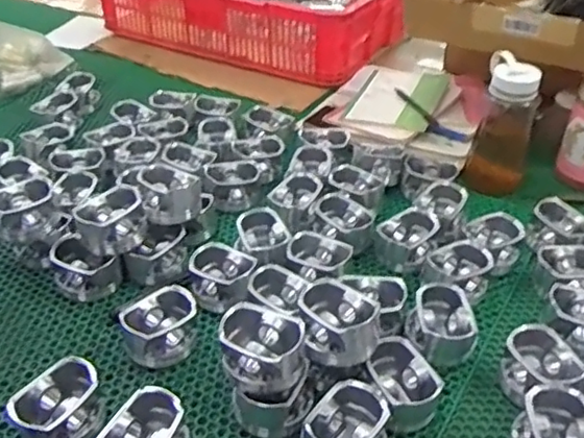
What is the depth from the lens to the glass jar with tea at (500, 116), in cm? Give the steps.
Edges: (520, 61), (488, 194)
True size across the view ≈ 19.6 cm
Size in pixels = √((520 - 488)² + (194 - 61)²) = 137 px
Focal length ≈ 610 px
Distance = focal length · true size / size in pixels = 610 · 19.6 / 137 = 87.3 cm
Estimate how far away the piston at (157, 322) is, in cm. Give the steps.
Edges: (160, 287), (159, 368)
True size across the view ≈ 8.5 cm
Size in pixels = √((160 - 159)² + (368 - 287)²) = 81 px
Distance = focal length · true size / size in pixels = 610 · 8.5 / 81 = 64.0 cm
